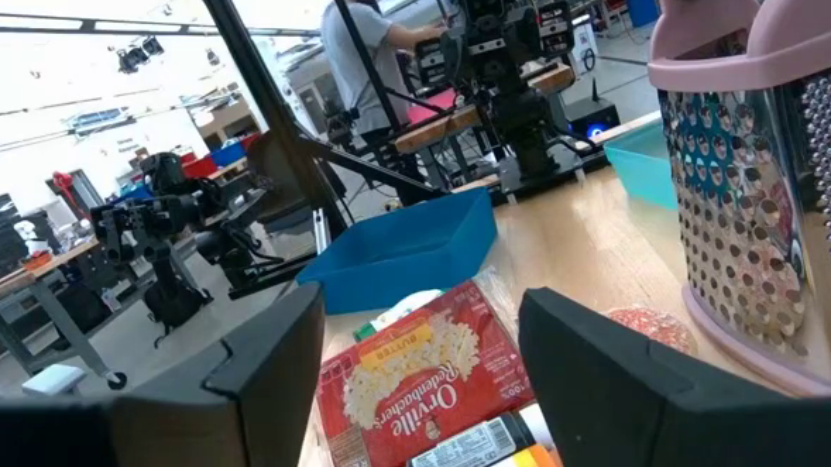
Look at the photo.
To set a block down between the pink-handled grater at (768, 225) and the bottle at (478, 446) in the image, which side of the pink-handled grater at (768, 225) should it go on, right or left?
Left.
Were the bottle at (478, 446) and the pink-handled grater at (768, 225) swapped, would the camera then see the pink-handled grater at (768, 225) to the right or left of the bottle at (478, 446)?
Left.
